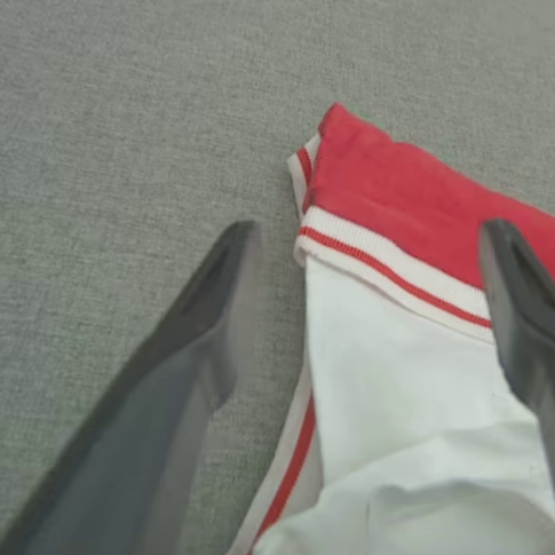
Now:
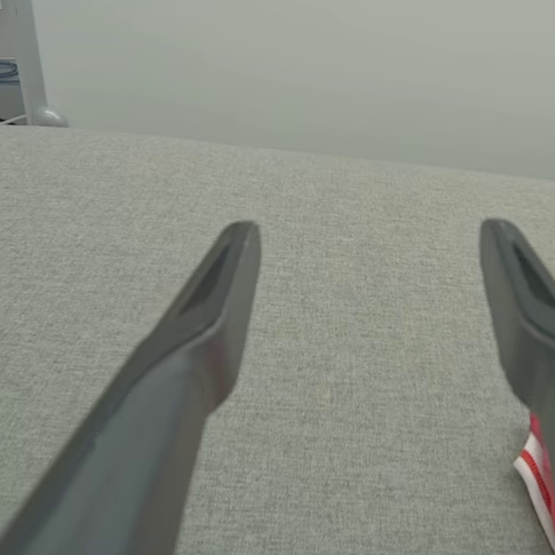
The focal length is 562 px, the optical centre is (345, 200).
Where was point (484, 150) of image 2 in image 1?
out of view
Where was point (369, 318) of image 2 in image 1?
[407, 83]
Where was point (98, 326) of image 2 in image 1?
[107, 43]
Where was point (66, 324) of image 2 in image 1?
[69, 35]
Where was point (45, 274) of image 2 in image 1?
out of view
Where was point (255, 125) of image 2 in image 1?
out of view
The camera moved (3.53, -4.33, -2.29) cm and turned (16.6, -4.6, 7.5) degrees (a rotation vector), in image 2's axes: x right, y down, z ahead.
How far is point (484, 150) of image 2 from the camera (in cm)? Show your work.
Match in image 1: out of view, so can't triangulate
Depth by eye ≈ 70.0 cm
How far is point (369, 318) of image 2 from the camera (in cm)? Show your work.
Match in image 1: (407, 83)
Lens distortion: small
Corrected for the turn = (407, 83) rotated by (-16.6, 4.6, -7.5) degrees = (447, 237)
Parallax in y = 237 - 318 = -81 px
Pixels from centre = 237 - 200 = 37 px
Depth = (focal length · move down - pixels from centre · move ahead) / parallax = (562 · (-4.33) - 37 · (-2.29)) / (-81) = (-2433.46 - (-84.73)) / (-81) = -2348.73 / (-81) = 29.0 cm
